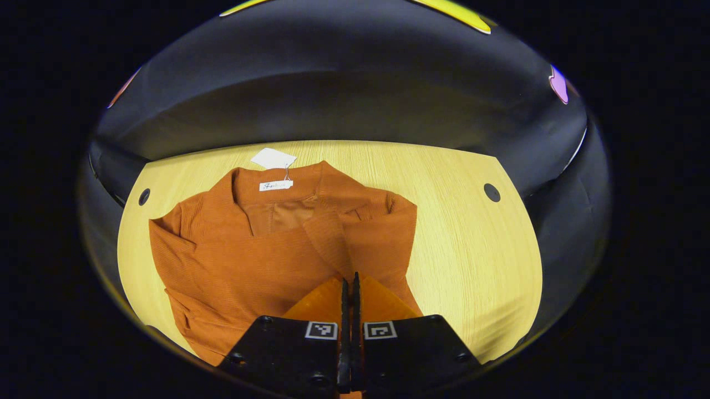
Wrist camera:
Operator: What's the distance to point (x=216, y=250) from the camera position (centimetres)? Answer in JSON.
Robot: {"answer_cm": 18.2}
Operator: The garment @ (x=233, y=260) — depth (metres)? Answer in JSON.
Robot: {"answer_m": 0.180}
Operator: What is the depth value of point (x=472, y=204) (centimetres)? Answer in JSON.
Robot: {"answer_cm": 28.6}
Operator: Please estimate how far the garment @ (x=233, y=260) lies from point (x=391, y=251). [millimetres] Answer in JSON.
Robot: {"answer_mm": 205}
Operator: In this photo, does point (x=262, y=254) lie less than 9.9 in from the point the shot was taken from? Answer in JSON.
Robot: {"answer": true}
